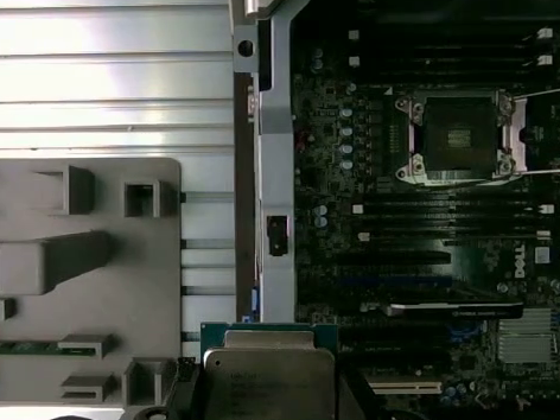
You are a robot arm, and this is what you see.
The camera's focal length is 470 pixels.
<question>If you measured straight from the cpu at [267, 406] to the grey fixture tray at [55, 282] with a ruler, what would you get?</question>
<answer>17.1 centimeters</answer>
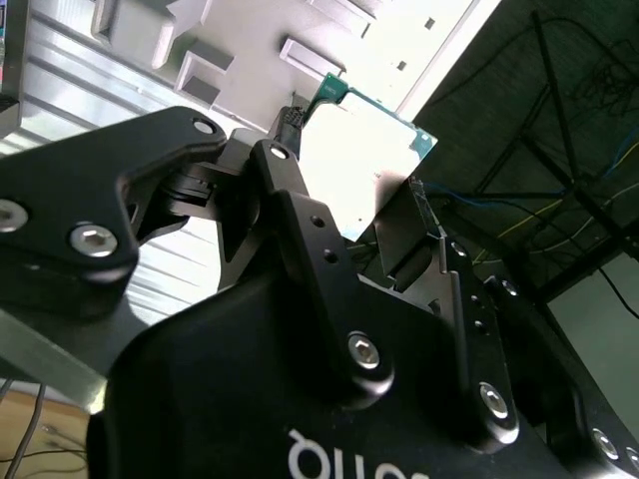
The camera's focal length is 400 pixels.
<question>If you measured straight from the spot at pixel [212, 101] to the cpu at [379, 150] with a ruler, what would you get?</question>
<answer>24.4 centimeters</answer>
